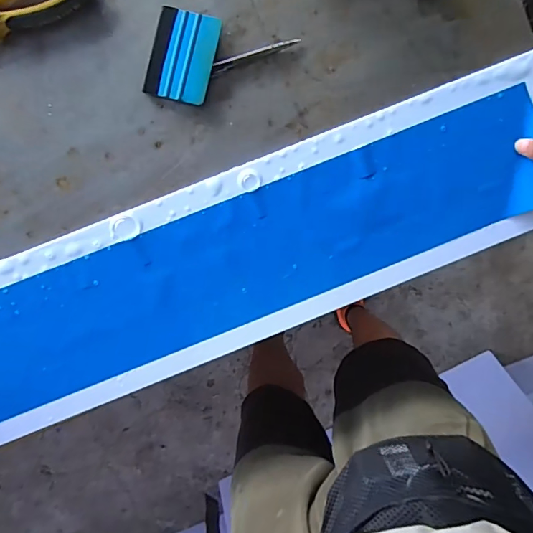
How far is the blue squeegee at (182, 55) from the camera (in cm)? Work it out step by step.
Edge pixels: (194, 12), (172, 101)
Real size ≈ 10.2 cm
Size in pixels = sqrt((194 - 172)^2 + (101 - 12)^2) = 92 px
Focal length ≈ 440 px
Distance = focal length * real size / size in pixels = 440 * 10.2 / 92 = 48.8 cm
